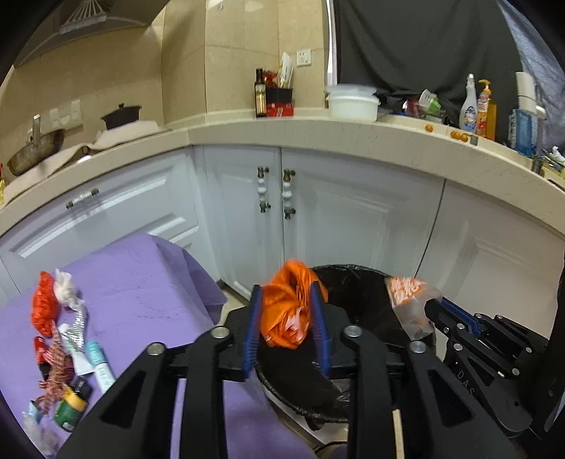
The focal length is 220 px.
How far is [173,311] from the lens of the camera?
0.211 m

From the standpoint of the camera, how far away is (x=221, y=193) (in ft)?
2.207

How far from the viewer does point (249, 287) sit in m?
0.846

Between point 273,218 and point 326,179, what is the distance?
0.195m

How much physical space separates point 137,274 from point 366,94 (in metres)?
0.764

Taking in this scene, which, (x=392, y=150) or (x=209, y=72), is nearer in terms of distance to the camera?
(x=392, y=150)

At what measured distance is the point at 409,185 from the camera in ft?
1.034

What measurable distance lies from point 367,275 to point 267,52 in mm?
1095

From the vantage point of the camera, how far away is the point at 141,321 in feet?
0.626

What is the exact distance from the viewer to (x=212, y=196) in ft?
2.364

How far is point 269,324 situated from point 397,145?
0.303 meters

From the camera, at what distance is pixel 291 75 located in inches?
33.05

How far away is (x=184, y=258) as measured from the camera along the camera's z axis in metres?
0.437

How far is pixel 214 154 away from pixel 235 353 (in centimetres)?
65.0

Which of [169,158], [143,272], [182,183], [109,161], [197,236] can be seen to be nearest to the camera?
[143,272]

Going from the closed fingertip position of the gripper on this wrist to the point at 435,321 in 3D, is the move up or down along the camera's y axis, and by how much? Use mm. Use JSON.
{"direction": "down", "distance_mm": 31}

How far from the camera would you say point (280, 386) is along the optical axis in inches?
9.03

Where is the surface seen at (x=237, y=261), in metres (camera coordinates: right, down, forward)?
(-0.184, 0.090, 0.807)

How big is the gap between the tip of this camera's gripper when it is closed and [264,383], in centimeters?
15.7

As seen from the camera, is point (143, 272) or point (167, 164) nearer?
point (143, 272)

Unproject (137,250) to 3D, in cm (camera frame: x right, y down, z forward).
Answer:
(-25.8, 2.3, 31.4)

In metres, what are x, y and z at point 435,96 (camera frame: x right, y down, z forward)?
(0.561, -0.528, 0.531)

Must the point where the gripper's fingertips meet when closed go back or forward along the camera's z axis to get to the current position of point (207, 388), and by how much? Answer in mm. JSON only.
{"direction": "back", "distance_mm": 83}

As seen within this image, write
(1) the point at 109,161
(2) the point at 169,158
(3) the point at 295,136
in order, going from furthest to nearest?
(2) the point at 169,158, (1) the point at 109,161, (3) the point at 295,136

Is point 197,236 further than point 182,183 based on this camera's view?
Yes

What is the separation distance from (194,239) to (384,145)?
2.492 ft

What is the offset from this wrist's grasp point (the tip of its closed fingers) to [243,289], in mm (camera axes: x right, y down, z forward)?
(-180, 186, 757)
